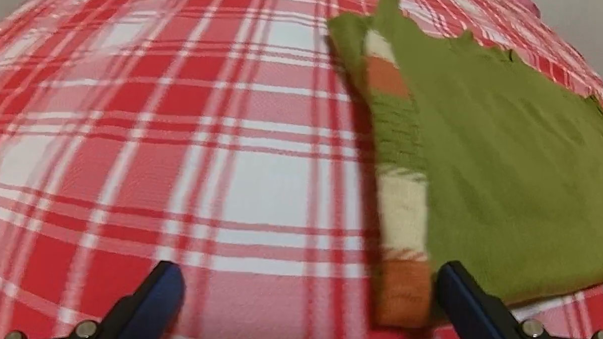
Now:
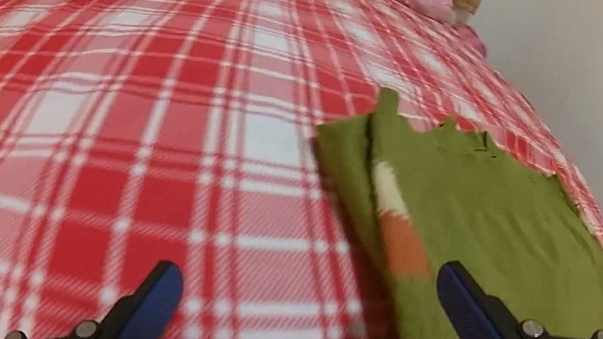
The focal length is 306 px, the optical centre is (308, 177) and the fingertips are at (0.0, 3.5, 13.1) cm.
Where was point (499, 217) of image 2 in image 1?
[517, 103]
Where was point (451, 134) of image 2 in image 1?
[469, 44]
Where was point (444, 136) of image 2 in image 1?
[459, 44]
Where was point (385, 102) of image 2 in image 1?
[387, 0]
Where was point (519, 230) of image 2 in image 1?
[540, 117]
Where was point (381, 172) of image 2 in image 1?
[372, 36]
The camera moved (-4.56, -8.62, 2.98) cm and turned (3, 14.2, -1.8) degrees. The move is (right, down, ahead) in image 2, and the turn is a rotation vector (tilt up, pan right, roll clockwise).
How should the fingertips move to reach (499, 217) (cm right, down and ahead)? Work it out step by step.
Match in image 1: (517, 103)
Lens distortion: too large to triangulate
Depth ≈ 23.8 cm
Right of the camera ≈ 17.5 cm
Down from the camera ≈ 3.7 cm
From the fingertips = (right, down, depth) - fingertips = (17.5, 3.7, 23.8) - (0.0, 3.5, 13.1) = (17.5, 0.2, 10.7) cm
Between the fingers? no
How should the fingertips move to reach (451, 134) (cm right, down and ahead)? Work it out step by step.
Match in image 1: (469, 44)
Lens distortion: too large to triangulate
Depth ≈ 30.6 cm
Right of the camera ≈ 15.6 cm
Down from the camera ≈ -4.7 cm
From the fingertips = (right, down, depth) - fingertips = (15.6, -4.7, 30.6) - (0.0, 3.5, 13.1) = (15.6, -8.2, 17.5) cm
Between the fingers? no
